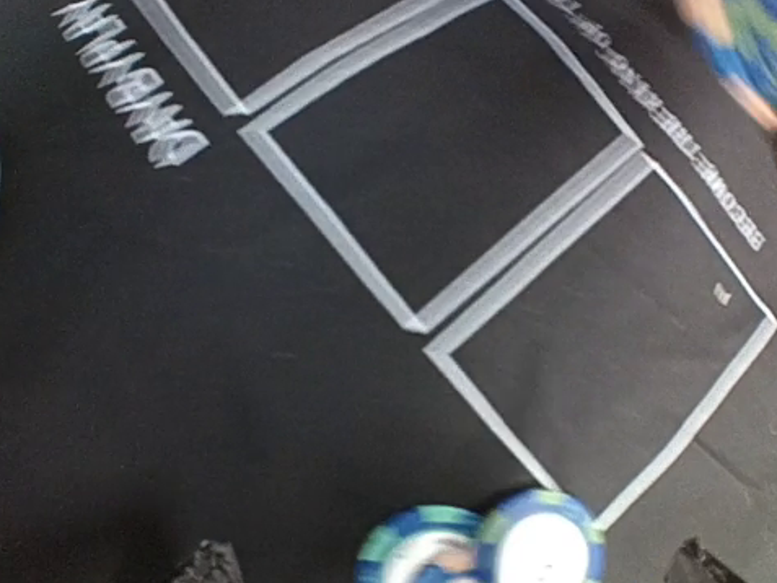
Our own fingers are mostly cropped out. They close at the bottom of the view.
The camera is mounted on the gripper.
the chip at pixel (538, 546) left or right of hand ... right
